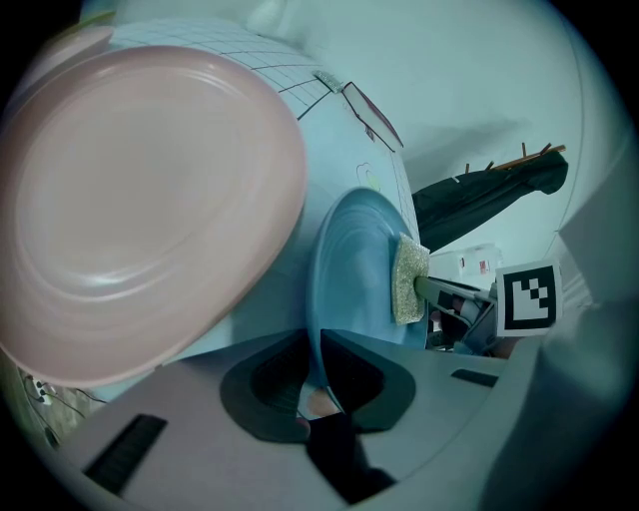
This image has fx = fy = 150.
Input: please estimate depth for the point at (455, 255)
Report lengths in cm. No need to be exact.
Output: Approx. 128 centimeters.
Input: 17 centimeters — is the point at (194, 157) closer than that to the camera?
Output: Yes.
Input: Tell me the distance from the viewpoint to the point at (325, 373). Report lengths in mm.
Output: Approx. 92 millimeters.
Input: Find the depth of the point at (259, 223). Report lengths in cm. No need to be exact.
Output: Approx. 8 centimeters.
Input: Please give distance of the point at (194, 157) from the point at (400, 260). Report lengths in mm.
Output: Approx. 240 millimeters.
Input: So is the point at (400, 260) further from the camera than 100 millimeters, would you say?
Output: Yes.
